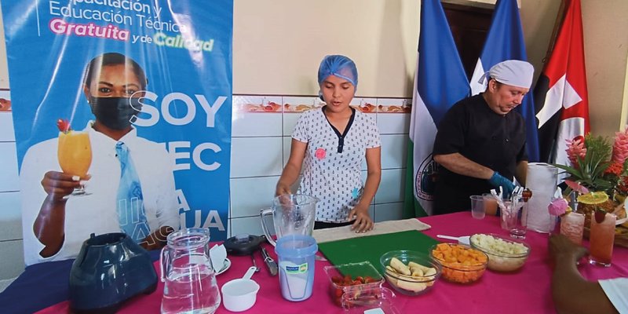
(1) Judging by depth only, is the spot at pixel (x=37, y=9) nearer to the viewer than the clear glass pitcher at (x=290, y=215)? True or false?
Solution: False.
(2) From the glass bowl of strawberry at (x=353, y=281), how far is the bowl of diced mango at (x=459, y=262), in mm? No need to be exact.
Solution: 320 mm.
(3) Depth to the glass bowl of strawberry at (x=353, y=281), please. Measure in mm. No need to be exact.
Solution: 1057 mm.
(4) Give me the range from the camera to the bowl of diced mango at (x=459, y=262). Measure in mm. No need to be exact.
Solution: 1142 mm.
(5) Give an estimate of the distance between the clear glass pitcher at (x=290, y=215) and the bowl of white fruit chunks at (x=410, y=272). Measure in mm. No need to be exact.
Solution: 408 mm.
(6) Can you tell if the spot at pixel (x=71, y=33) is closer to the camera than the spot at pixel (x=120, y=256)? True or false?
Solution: False.
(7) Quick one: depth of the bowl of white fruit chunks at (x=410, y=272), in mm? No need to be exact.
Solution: 1097 mm.
